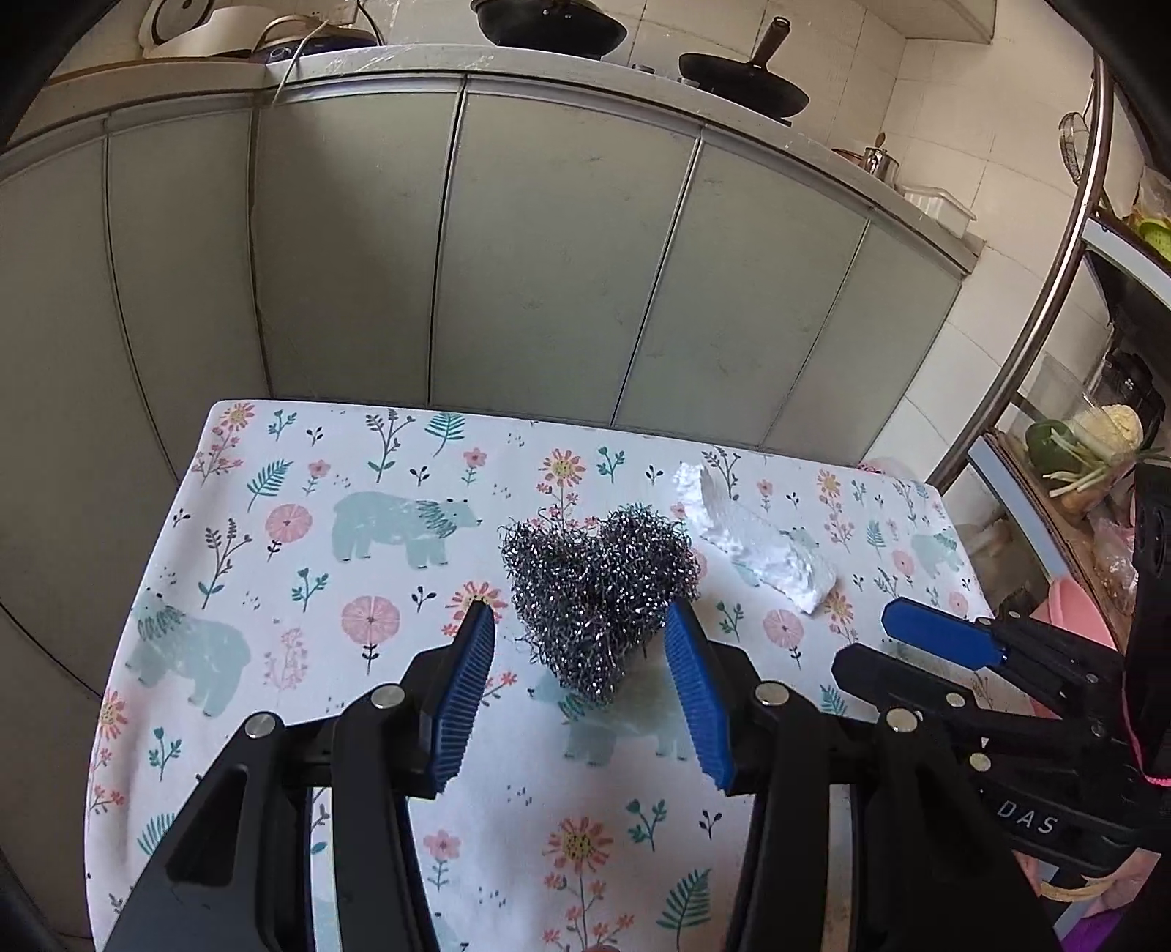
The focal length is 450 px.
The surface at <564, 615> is 38mm above the tabletop.
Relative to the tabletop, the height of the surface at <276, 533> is 0mm.
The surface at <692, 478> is 19mm above the tabletop.
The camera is 154mm above the tabletop.
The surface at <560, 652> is 35mm above the tabletop.
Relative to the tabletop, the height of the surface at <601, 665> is 36mm.
